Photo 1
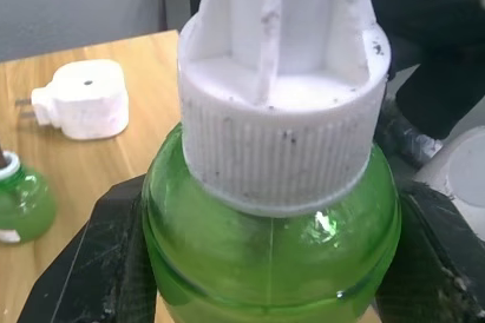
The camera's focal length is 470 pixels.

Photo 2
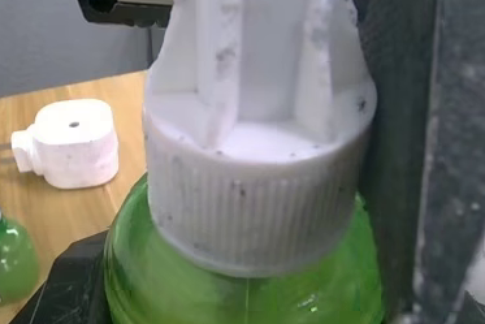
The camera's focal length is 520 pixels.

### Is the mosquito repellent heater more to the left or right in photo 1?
left

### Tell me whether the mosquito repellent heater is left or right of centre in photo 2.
left

